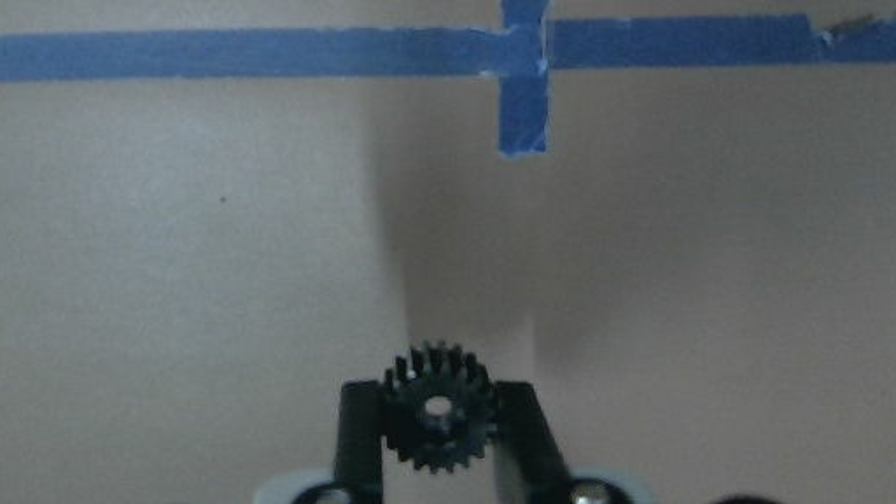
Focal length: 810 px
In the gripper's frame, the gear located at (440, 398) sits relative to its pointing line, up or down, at 12 millimetres up.
